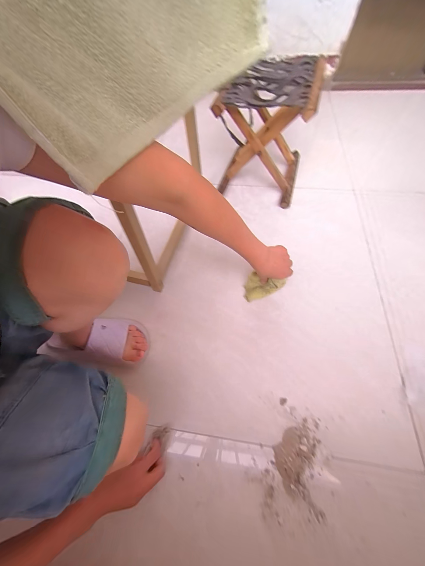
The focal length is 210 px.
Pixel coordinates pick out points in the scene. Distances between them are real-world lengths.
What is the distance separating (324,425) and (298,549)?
0.657 feet

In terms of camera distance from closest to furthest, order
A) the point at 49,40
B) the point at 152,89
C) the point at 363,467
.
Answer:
1. the point at 49,40
2. the point at 152,89
3. the point at 363,467

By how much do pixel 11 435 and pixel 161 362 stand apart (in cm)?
29.4

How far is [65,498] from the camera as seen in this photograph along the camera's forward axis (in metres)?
0.243

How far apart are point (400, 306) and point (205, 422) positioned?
576mm

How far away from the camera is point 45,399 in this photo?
0.272 metres

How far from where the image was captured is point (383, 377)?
47.0 cm

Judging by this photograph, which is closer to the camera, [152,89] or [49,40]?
[49,40]

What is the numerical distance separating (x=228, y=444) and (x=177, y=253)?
1.664 feet

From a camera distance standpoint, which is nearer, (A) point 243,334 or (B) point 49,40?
(B) point 49,40

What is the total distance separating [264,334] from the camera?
0.536m

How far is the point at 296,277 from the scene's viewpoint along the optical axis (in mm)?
610

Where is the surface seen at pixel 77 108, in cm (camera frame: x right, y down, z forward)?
(-9.5, -12.2, 14.8)

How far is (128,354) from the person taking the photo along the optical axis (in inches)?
19.57

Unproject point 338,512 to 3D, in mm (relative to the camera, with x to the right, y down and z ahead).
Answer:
(230, 417, 375)

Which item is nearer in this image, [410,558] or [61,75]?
[61,75]

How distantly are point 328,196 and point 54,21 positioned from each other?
817 mm

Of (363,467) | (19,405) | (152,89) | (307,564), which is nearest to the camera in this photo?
(152,89)

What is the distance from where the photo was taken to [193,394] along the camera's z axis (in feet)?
1.568

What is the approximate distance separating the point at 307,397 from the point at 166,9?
622 millimetres

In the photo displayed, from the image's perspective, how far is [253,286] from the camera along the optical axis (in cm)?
56.0

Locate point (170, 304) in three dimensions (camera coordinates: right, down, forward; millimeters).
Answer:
(-115, 62, 577)

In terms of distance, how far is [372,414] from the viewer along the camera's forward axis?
1.439 ft
